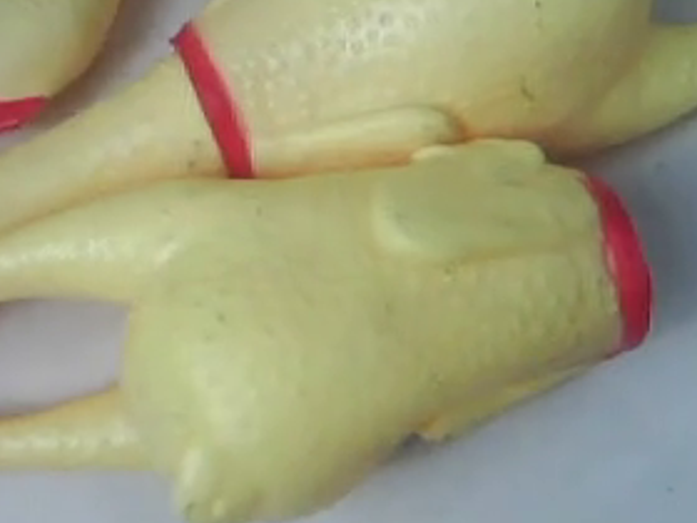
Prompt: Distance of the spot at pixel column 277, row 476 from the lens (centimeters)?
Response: about 26.5 centimeters

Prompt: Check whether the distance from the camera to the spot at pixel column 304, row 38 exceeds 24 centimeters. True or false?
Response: true

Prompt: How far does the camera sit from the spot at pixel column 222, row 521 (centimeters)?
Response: about 26.8 centimeters

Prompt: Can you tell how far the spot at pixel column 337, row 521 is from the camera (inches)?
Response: about 13.1 inches

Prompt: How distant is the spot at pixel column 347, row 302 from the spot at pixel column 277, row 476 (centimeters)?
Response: about 4.1 centimeters

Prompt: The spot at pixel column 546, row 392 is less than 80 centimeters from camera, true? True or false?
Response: true

